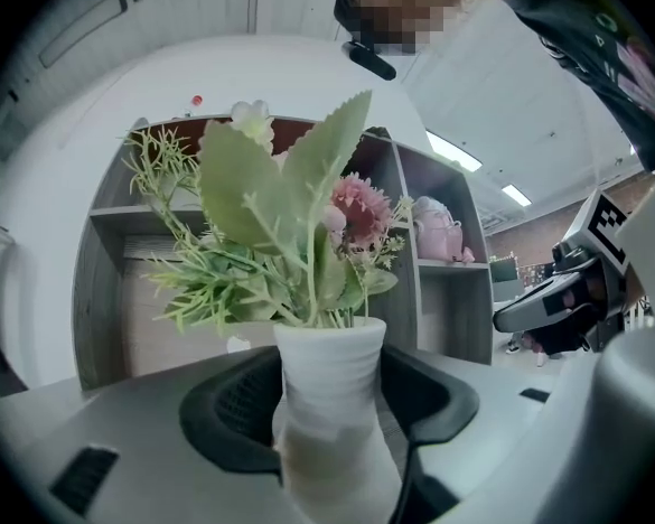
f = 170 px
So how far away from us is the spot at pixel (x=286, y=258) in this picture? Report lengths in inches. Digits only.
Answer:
3.0
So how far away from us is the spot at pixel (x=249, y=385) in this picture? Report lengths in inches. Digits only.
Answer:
2.3
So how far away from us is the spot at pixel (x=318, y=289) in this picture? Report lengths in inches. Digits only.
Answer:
3.0
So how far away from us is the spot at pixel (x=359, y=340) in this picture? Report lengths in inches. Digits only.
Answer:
2.7
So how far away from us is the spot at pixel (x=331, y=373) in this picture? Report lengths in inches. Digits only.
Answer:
2.6
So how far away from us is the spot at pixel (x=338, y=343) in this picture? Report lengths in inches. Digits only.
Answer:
2.6
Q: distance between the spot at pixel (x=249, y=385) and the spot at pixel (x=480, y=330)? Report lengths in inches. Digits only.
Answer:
20.2
